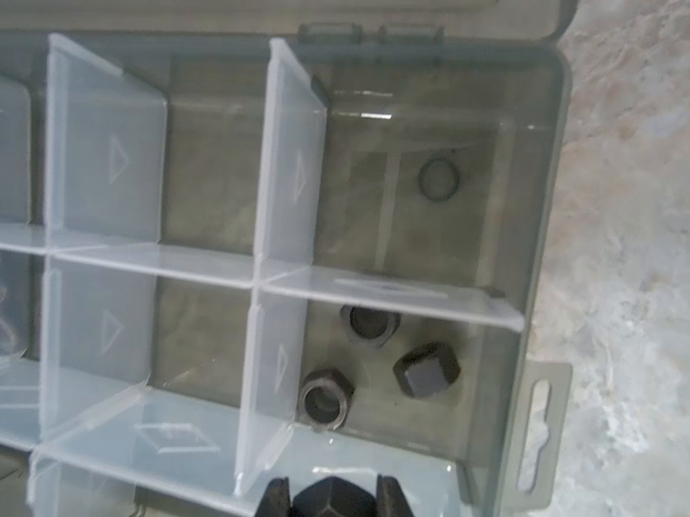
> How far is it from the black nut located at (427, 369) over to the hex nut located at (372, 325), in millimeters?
26 millimeters
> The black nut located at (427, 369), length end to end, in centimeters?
2.5 centimeters
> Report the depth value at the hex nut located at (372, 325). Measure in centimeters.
15.6 centimeters
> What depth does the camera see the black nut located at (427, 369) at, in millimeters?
146 millimeters
